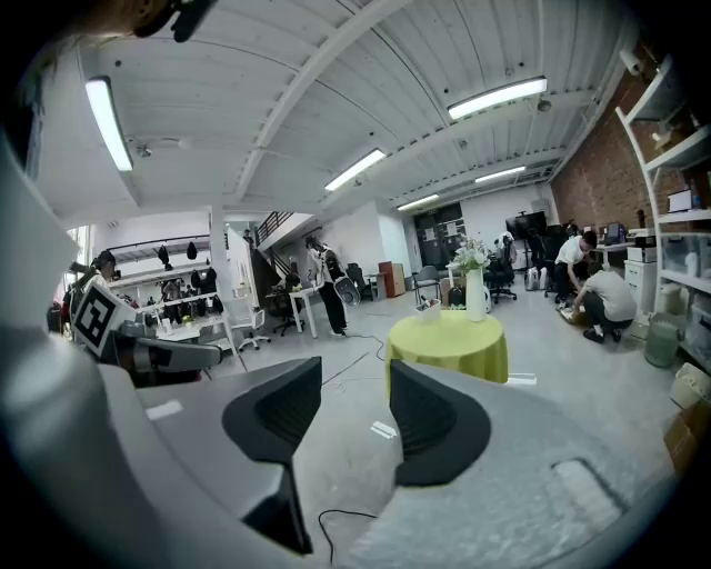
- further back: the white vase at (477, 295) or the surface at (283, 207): surface at (283, 207)
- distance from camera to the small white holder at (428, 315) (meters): 0.78
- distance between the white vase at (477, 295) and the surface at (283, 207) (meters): 3.94
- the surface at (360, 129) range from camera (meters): 1.85
